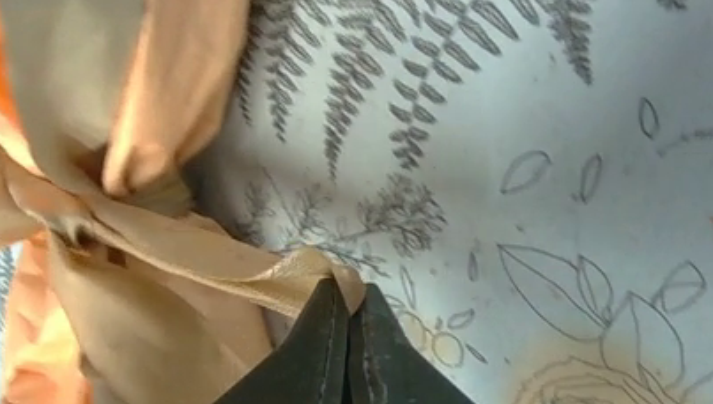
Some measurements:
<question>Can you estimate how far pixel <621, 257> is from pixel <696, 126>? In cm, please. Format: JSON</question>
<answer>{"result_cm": 2.7}</answer>
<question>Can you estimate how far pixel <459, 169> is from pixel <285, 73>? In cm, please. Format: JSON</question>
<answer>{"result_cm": 5.2}</answer>
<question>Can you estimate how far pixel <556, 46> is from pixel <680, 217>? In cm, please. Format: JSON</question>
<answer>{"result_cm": 3.6}</answer>
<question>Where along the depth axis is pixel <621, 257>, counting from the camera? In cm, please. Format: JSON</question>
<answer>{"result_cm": 13.6}</answer>
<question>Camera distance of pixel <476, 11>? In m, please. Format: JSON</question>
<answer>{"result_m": 0.144}</answer>
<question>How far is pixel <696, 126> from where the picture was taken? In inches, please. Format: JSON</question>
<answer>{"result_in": 4.8}</answer>
